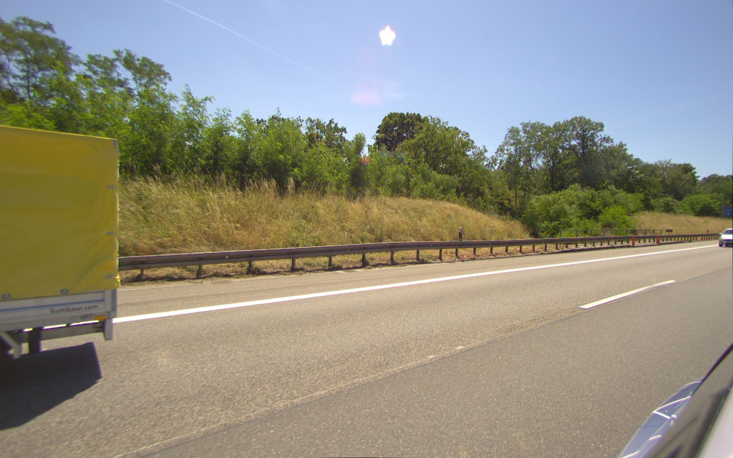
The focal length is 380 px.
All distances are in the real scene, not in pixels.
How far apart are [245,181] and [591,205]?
42.8 m

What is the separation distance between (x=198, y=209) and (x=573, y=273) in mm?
12396

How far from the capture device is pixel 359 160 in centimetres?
2010

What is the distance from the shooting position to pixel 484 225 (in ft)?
69.1

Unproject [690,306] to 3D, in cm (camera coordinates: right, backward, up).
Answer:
(598, -688, -143)

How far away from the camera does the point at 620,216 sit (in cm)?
3992

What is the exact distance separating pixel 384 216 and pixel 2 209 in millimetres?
15782

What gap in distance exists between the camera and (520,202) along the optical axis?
46.7 meters

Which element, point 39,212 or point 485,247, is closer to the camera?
point 39,212

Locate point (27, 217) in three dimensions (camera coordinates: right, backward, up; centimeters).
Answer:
(-295, -334, 6)

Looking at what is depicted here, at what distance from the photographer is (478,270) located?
12009mm

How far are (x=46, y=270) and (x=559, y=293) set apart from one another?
8.63m

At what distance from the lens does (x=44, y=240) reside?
342 centimetres

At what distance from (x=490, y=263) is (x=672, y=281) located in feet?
18.4

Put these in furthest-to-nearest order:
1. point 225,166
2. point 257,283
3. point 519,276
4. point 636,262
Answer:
point 225,166 > point 636,262 > point 519,276 > point 257,283

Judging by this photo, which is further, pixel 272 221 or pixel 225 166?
pixel 225 166

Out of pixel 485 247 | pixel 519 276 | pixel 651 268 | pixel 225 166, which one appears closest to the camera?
pixel 519 276

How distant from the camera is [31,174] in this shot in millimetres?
3370

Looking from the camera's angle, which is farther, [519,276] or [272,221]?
[272,221]

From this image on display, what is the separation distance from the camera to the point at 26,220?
335 centimetres

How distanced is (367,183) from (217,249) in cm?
1075

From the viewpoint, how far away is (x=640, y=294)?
795 cm

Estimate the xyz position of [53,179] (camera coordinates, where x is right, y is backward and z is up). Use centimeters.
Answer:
(-281, -346, 39)
